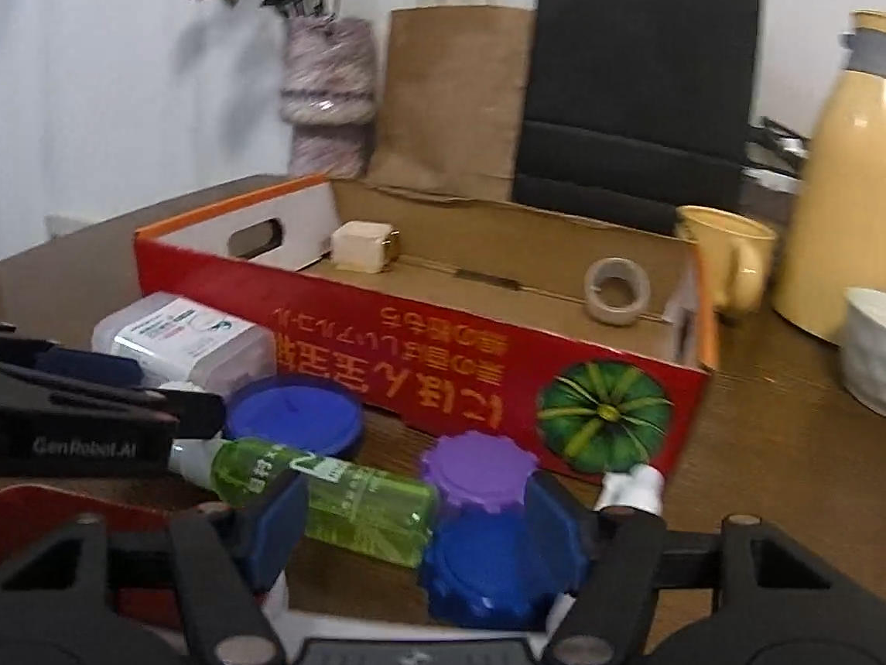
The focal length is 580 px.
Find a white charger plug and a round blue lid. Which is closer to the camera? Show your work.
White charger plug: at (366, 245), depth ≈ 47.3 cm
Round blue lid: at (296, 412), depth ≈ 27.0 cm
Compare the depths: 27.0 < 47.3
Closer to the camera: round blue lid
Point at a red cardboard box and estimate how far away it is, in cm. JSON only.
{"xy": [416, 346], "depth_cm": 26.7}
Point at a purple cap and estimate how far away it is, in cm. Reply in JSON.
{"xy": [478, 471], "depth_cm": 23.7}
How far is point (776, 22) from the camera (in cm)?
50.9
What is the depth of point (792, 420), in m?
0.31
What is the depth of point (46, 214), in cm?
122.4
